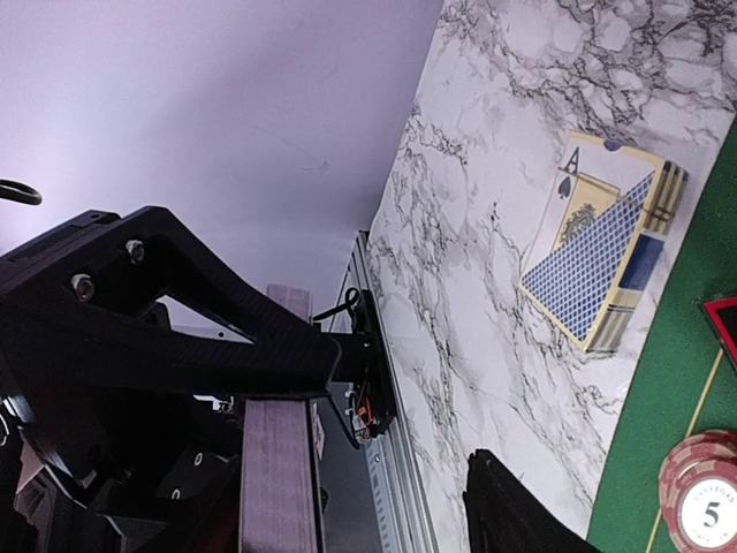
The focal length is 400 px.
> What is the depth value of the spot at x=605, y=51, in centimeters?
16.6 centimetres
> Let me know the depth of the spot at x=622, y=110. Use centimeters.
15.8 centimetres
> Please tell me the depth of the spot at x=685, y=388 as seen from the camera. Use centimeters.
11.5 centimetres
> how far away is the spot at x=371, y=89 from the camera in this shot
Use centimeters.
48.4 centimetres
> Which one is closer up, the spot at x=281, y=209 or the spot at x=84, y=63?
The spot at x=84, y=63
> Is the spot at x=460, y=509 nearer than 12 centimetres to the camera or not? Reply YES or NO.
NO
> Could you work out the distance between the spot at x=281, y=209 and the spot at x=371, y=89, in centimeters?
22.3 centimetres
